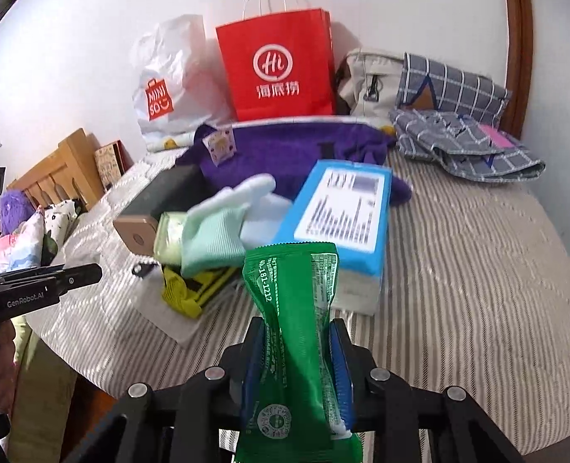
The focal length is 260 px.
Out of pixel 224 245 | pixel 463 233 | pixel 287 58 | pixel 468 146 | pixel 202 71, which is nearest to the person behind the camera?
pixel 224 245

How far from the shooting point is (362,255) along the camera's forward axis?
181 mm

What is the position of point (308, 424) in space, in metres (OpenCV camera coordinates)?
(0.007, 0.065, 0.069)

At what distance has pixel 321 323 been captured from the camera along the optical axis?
3.94 inches

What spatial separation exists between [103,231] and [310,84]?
0.50m

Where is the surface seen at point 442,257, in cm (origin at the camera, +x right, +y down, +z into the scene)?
(16.9, 2.4, 23.9)

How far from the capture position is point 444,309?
0.645 feet

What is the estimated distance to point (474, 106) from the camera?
380 mm

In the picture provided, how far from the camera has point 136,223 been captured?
0.868 ft

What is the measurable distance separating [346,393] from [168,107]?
0.64 metres

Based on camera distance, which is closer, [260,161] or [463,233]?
[463,233]

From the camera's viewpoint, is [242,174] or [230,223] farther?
[242,174]

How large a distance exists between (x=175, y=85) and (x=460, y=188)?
0.60 m

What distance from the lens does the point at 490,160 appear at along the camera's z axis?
31.6cm

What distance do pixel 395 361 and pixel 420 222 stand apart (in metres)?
0.17

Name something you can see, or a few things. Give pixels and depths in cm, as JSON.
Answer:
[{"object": "green packet", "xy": [292, 339], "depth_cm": 9.4}, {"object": "blue tissue pack", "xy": [342, 218], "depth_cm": 21.3}]

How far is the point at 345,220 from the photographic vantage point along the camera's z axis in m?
0.21

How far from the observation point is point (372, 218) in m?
0.21
